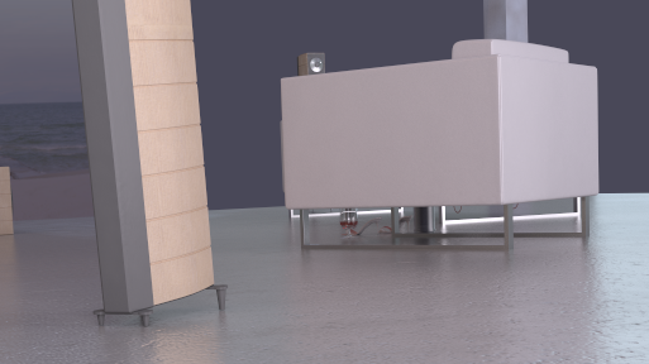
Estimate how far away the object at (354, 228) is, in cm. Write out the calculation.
Edge pixels: (340, 220), (380, 220)
True size ≈ 20.5 cm
Size in the image = 380 - 340 = 40 px
Focal length ≈ 1120 px
Depth = focal length * true size / size in the image = 1120 * 20.5 / 40 = 574.0 cm
